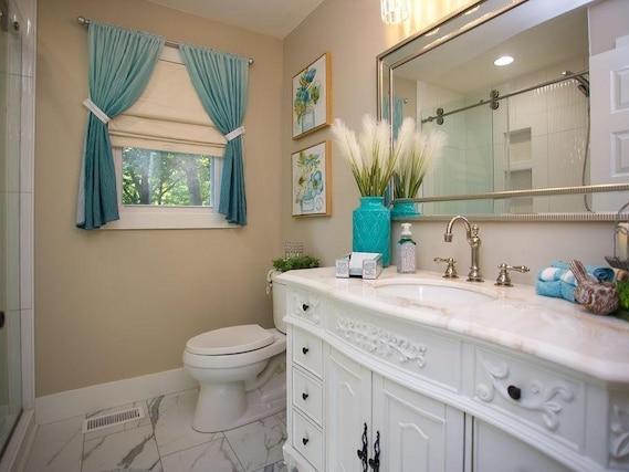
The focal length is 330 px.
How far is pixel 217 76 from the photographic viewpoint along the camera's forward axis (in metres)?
2.20

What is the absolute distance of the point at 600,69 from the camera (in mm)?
870

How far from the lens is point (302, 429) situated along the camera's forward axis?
1.27 meters

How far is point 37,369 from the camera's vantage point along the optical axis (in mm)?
1825

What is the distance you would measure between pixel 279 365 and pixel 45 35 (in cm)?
222

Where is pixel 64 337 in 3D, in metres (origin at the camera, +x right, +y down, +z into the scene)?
(-1.37, 0.56, 1.88)

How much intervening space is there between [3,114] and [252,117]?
1.29m

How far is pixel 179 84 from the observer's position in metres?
2.12

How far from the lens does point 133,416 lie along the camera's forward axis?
1873 millimetres

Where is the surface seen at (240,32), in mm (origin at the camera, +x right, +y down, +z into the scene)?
(-507, -1402, 2315)

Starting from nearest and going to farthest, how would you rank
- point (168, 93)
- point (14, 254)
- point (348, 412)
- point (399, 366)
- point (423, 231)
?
point (399, 366), point (348, 412), point (423, 231), point (14, 254), point (168, 93)

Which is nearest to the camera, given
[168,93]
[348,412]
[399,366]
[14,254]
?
[399,366]

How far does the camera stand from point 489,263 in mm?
1136

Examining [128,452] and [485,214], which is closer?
[485,214]

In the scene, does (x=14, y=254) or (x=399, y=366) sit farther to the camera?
(x=14, y=254)

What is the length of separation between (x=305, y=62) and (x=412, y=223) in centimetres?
140

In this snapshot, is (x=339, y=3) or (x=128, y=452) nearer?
(x=128, y=452)

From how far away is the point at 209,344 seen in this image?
5.68ft

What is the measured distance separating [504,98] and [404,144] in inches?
15.4

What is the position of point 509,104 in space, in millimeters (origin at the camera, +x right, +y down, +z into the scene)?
(652, -440, 1091)

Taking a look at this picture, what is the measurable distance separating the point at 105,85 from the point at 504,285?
2.20 metres

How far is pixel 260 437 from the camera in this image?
1667 mm

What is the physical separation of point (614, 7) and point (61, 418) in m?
2.87
